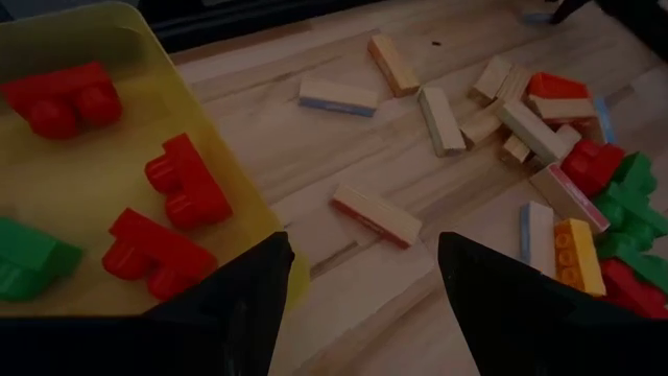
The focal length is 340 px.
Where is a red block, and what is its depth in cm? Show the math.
Pixel: (180, 177)
Edge pixels: (163, 144), (205, 223)
Apparent size = sqrt((205 - 163)^2 + (223 - 144)^2) = 89 px
Physical size: about 6.5 cm
Distance from the camera = focal length * physical size / apparent size = 340 * 6.5 / 89 = 24.8 cm
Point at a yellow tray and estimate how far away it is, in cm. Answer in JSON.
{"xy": [73, 181], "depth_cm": 24.8}
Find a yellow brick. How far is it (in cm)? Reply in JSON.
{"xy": [578, 267], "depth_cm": 27.6}
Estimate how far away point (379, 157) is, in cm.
31.9
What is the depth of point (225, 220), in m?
0.257
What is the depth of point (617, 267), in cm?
28.4
